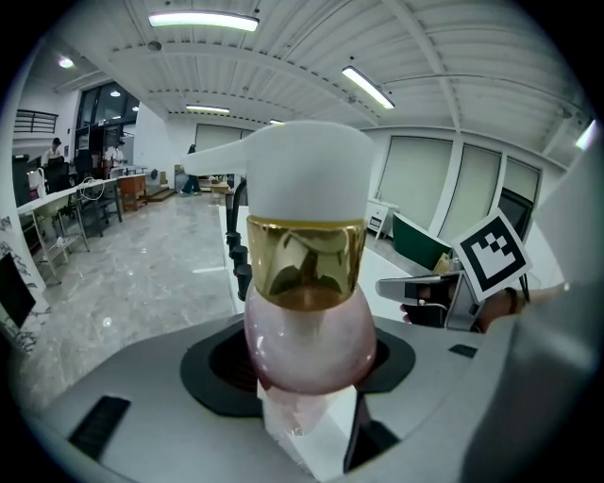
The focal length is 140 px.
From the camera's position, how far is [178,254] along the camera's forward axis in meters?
1.256

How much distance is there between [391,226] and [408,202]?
2.329 ft

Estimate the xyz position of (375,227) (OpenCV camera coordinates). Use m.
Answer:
(1.691, -0.355, 2.984)

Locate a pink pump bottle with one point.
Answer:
[308, 330]

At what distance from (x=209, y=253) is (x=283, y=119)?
511.8 cm

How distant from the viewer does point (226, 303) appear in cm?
91.9

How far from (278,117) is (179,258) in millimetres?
5195

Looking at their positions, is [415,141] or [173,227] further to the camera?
[415,141]

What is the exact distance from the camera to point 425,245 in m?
2.020

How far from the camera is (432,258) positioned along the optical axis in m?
2.009

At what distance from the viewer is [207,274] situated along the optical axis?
112.3cm

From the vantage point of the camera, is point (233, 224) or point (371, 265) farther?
point (371, 265)

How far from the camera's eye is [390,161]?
2.979 metres

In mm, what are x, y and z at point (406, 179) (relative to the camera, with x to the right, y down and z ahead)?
(2501, -1509, 2736)

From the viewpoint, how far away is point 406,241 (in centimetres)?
227.9

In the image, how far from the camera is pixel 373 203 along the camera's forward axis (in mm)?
2974

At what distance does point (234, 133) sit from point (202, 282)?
589.8 cm
